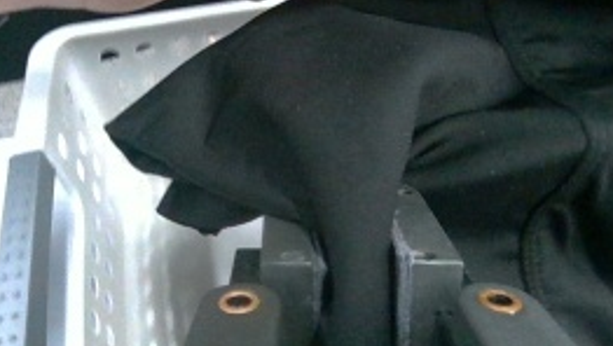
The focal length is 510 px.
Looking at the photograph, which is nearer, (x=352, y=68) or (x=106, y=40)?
(x=352, y=68)

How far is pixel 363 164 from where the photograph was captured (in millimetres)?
93

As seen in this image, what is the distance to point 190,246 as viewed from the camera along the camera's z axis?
0.737 feet

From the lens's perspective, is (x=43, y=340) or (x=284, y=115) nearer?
(x=284, y=115)

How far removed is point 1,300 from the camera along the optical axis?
13.7cm

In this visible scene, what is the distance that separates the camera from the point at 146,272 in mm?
219

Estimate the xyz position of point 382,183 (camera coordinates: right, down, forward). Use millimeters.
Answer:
(14, 2, 92)

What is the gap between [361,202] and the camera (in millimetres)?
90

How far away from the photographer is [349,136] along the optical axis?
0.313ft

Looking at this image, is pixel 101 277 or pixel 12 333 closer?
pixel 12 333

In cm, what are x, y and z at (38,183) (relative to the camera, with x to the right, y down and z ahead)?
(-8.8, 0.3, 16.3)

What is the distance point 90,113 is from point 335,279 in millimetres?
178

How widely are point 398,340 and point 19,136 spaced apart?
15.3 centimetres

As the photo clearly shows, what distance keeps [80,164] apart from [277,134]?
5.31 inches

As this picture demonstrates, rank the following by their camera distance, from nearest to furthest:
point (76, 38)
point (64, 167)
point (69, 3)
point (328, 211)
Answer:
point (328, 211) → point (69, 3) → point (64, 167) → point (76, 38)

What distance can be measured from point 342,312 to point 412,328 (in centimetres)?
1.1

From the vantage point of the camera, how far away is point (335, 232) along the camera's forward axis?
0.286 ft

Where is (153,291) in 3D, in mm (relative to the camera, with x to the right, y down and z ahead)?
(-66, 51, 215)

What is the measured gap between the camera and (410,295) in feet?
0.257

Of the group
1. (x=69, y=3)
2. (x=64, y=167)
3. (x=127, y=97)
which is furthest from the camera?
(x=127, y=97)

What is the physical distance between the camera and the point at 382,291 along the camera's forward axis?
0.277 ft

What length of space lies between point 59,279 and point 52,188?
0.032 meters
